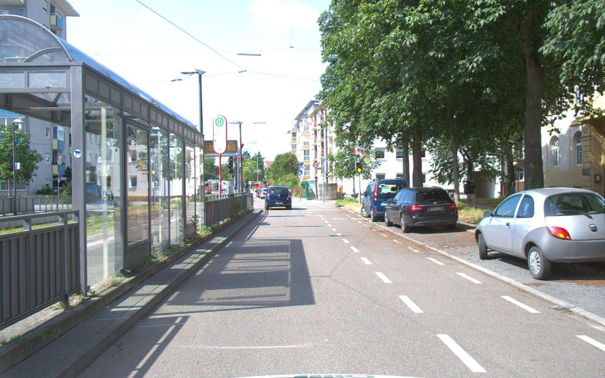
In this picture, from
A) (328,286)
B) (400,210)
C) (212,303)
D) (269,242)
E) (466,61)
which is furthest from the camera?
(400,210)

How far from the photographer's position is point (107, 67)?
752 centimetres

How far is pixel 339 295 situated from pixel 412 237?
8693mm

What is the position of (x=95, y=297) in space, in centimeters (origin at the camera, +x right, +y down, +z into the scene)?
(-241, 121, 579)

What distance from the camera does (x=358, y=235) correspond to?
1667cm

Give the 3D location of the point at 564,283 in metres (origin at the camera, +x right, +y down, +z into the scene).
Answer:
(4.03, 1.45, 7.97)

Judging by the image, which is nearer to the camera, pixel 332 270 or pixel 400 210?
pixel 332 270

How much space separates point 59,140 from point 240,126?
40.0m

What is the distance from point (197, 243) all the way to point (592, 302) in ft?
26.6

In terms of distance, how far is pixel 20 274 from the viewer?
4342 mm

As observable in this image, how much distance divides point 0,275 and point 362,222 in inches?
757

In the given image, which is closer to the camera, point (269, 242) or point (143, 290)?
point (143, 290)

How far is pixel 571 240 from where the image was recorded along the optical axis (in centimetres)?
813

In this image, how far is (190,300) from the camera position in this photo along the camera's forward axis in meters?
6.84

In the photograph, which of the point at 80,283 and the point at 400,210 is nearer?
the point at 80,283

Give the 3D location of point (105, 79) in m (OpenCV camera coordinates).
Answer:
(-2.56, -1.28, 6.43)

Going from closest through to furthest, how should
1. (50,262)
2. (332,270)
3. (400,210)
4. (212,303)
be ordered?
(50,262) → (212,303) → (332,270) → (400,210)

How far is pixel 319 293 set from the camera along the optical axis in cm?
738

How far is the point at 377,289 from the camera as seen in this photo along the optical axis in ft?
25.1

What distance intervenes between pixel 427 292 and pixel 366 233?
942 centimetres

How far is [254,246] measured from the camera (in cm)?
1338

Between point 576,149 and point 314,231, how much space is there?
27162mm

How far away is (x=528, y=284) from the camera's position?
796cm
